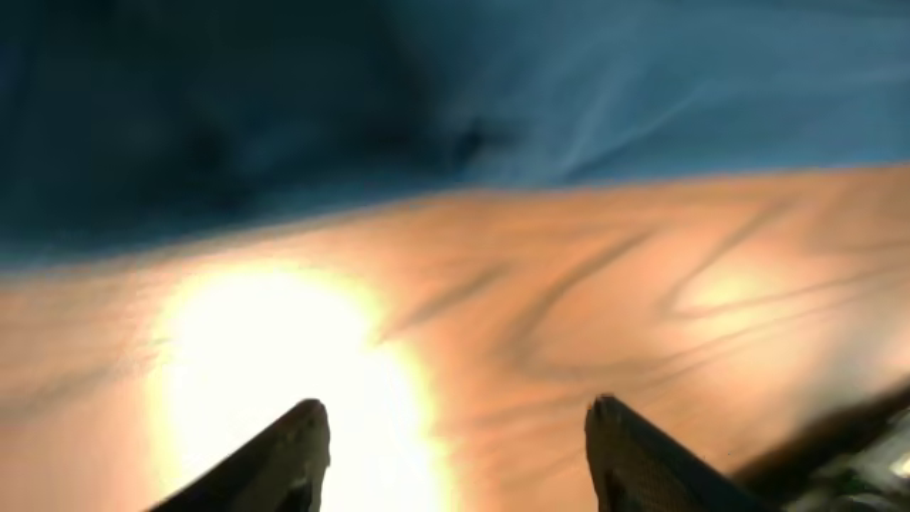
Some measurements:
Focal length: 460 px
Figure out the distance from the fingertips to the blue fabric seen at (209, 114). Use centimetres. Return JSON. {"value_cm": 11.0}
